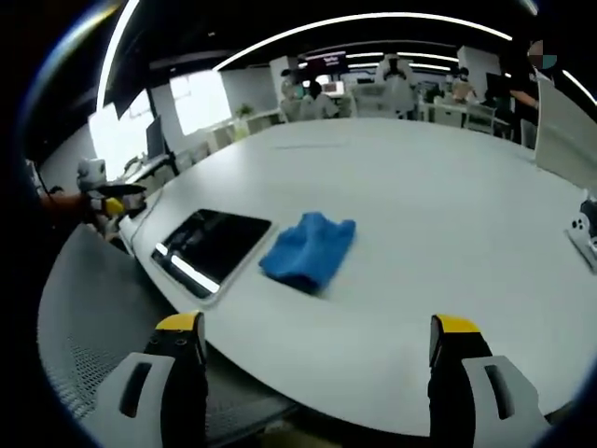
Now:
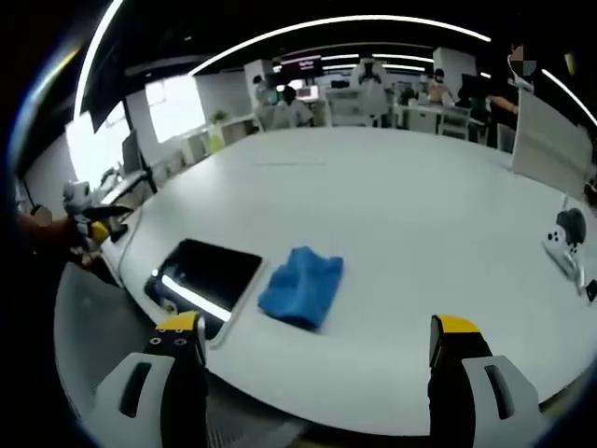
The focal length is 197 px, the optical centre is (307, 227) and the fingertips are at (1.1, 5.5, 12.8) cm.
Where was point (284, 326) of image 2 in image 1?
[285, 288]
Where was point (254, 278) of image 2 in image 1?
[260, 241]
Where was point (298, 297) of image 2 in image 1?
[304, 256]
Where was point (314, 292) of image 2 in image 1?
[321, 252]
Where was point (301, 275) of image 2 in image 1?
[310, 236]
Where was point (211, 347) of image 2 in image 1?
[204, 307]
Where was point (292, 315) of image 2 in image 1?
[294, 274]
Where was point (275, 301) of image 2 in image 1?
[278, 261]
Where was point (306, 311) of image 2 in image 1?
[310, 270]
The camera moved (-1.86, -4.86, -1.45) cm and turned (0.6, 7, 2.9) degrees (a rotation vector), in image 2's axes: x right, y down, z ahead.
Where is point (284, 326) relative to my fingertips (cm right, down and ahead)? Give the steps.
Match in image 1: (285, 288)
Lens distortion: too large to triangulate
Estimated depth ≈ 21.5 cm
Right of the camera ≈ -2.7 cm
Down from the camera ≈ 11.9 cm
Offset = (right, down, depth) − fingertips = (-2.7, 11.9, 21.5) − (1.1, 5.5, 12.8) = (-3.8, 6.4, 8.7) cm
Between the fingers? no
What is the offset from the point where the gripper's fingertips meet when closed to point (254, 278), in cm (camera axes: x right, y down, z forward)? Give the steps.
Match in image 1: (260, 241)
Lens distortion: too large to triangulate
Estimated depth ≈ 27.5 cm
Right of the camera ≈ -7.8 cm
Down from the camera ≈ 7.5 cm
Offset = (right, down, depth) − fingertips = (-7.8, 7.5, 27.5) − (1.1, 5.5, 12.8) = (-8.9, 2.0, 14.7) cm
Between the fingers? no
